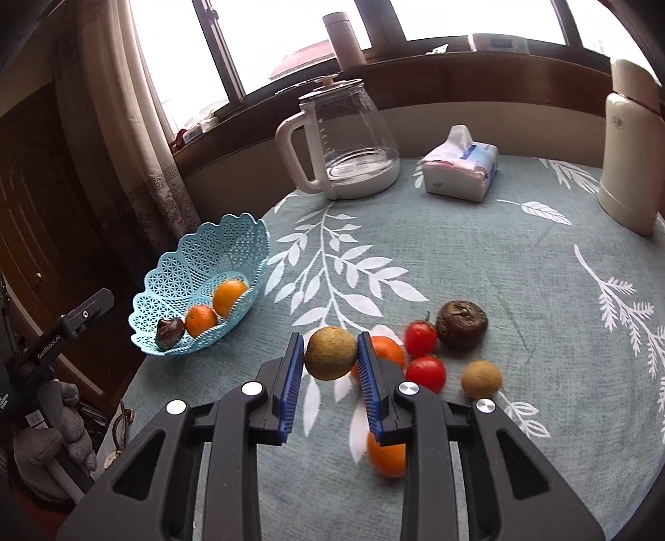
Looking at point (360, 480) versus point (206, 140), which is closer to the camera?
point (360, 480)

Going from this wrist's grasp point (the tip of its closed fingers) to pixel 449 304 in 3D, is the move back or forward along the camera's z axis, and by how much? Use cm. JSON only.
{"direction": "forward", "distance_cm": 5.6}

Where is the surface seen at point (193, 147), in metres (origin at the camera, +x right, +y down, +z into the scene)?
(-0.508, -0.468, 0.760)

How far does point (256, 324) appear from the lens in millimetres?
262

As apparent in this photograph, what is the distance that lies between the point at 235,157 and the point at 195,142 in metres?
0.201

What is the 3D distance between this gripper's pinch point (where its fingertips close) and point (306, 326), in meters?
0.116

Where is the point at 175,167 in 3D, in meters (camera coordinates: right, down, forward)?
(-0.588, -0.404, 0.775)

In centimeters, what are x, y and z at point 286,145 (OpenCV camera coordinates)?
(-6.5, -19.0, 34.1)

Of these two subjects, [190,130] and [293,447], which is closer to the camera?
[293,447]

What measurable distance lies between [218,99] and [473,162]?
898mm

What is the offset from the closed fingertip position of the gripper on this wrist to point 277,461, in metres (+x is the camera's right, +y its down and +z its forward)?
(-0.040, 0.100, 0.018)

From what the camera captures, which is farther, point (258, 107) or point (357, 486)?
point (258, 107)

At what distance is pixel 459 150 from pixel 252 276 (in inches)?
13.91

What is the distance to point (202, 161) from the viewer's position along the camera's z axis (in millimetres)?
791

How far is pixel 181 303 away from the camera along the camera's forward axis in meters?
0.320

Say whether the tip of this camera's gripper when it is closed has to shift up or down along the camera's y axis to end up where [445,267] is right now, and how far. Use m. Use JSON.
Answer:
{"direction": "up", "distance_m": 0.043}

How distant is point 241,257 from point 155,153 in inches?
29.93

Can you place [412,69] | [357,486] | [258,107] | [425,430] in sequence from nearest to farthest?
[425,430], [357,486], [412,69], [258,107]

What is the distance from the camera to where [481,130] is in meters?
0.418

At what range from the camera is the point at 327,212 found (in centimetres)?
39.4

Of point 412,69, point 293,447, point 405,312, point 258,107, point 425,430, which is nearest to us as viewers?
point 425,430

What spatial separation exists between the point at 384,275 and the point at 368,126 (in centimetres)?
25.4

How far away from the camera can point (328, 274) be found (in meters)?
0.285

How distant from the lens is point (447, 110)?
0.427 meters

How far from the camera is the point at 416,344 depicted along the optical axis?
6.81 inches

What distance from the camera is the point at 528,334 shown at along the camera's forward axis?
156 millimetres

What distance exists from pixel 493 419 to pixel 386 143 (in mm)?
413
